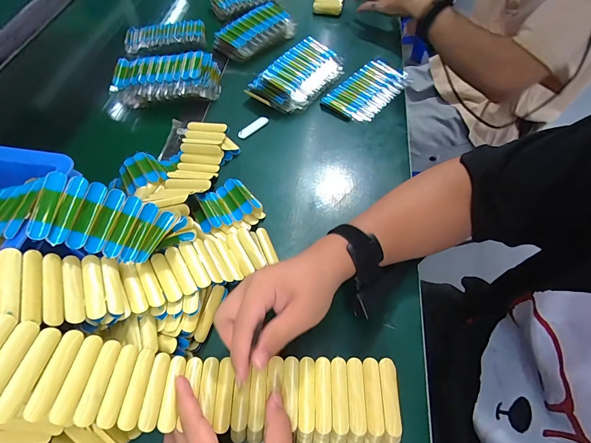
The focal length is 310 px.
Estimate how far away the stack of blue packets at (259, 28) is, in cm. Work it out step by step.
Edges: (214, 49), (288, 12)
Real size ≈ 16.8 cm
Size in the image = sqrt((288 - 214)^2 + (49 - 12)^2) = 83 px
Depth = focal length * real size / size in the image = 310 * 16.8 / 83 = 62.7 cm
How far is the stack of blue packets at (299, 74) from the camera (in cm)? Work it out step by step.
Edges: (266, 105), (330, 48)
Real size ≈ 15.4 cm
Size in the image = sqrt((330 - 266)^2 + (105 - 48)^2) = 86 px
Depth = focal length * real size / size in the image = 310 * 15.4 / 86 = 55.5 cm
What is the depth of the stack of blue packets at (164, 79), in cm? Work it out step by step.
Edges: (110, 85), (221, 74)
Real size ≈ 19.6 cm
Size in the image = sqrt((221 - 110)^2 + (85 - 74)^2) = 112 px
Depth = focal length * real size / size in the image = 310 * 19.6 / 112 = 54.2 cm
